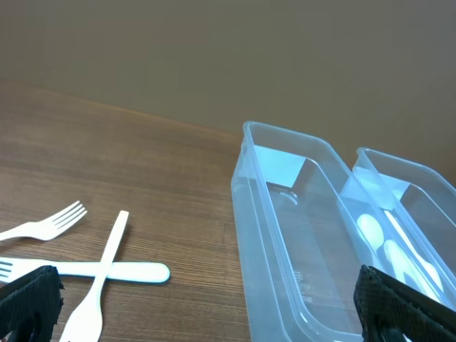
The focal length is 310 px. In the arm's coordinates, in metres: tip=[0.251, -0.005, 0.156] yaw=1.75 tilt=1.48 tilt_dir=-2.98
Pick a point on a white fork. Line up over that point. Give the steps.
White fork: pixel (45, 229)
Where the gripper would land: below the picture
Gap right in the picture ≈ -0.123 m
Gap up in the picture ≈ 0.164 m
Picture right, in the arm's axes = (cos(yaw), sin(yaw)) = (cos(1.75), sin(1.75)) = (-0.178, 0.984)
Picture up, in the arm's axes = (-sin(yaw), cos(yaw)) = (-0.984, -0.178)
Move = gap right · picture right + gap up · picture up = -0.123 · (-0.178, 0.984) + 0.164 · (-0.984, -0.178) = (-0.139, -0.150) m
New position = tip + move = (0.251, -0.005) + (-0.139, -0.150) = (0.112, -0.155) m
Distance to move = √((-0.139)² + (-0.150)²) = 0.205 m
Lined up before moving (within 0.02 m)? 0.205 ≥ 0.02, so no
